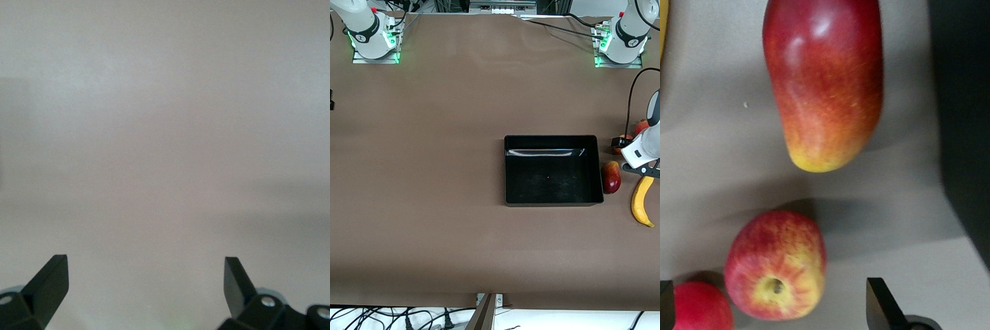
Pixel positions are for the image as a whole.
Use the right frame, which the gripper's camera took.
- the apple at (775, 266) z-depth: 20 cm
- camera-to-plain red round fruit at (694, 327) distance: 24 cm
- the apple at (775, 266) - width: 7 cm
